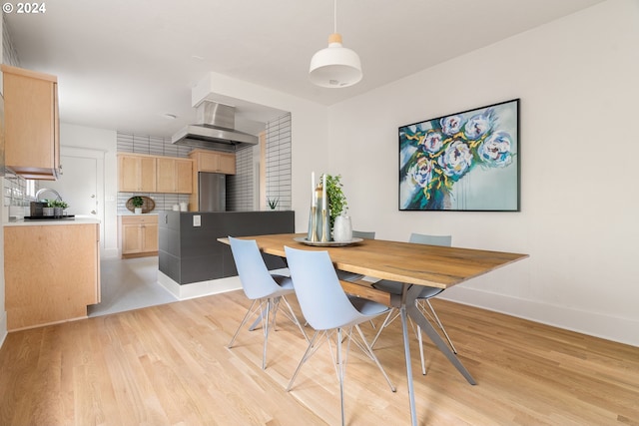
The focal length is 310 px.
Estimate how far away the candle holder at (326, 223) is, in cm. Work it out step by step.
Edges: (326, 209), (326, 242)
True span ≈ 21.7 cm
Span in the image = 242 - 209 = 33 px
Distance = focal length · true span / span in the image = 310 · 21.7 / 33 = 203.8 cm
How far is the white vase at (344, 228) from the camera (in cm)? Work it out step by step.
Edges: (343, 213), (344, 242)
True span ≈ 19.1 cm
Span in the image = √((344 - 343)² + (242 - 213)²) = 29 px
Distance = focal length · true span / span in the image = 310 · 19.1 / 29 = 204.2 cm
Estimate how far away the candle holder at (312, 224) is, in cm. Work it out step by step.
Edges: (312, 206), (312, 242)
True span ≈ 23.7 cm
Span in the image = 242 - 206 = 36 px
Distance = focal length · true span / span in the image = 310 · 23.7 / 36 = 204.1 cm
